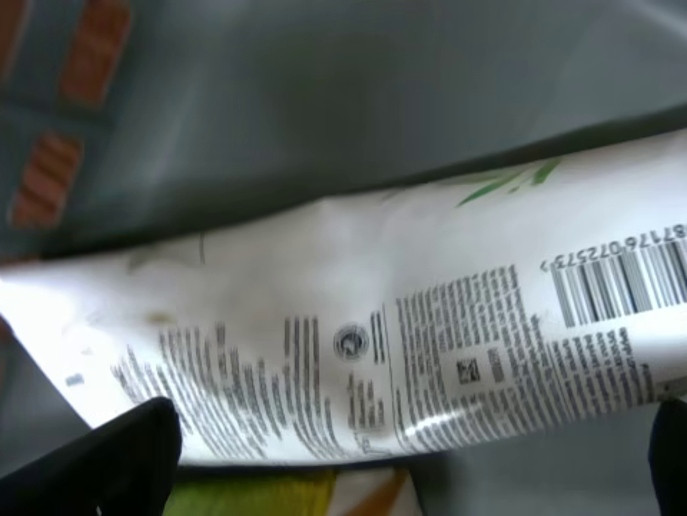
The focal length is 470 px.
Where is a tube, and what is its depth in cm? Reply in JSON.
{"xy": [483, 307], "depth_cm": 9.7}
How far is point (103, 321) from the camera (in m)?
0.119
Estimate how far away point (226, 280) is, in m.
0.117
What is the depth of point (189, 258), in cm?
12.2
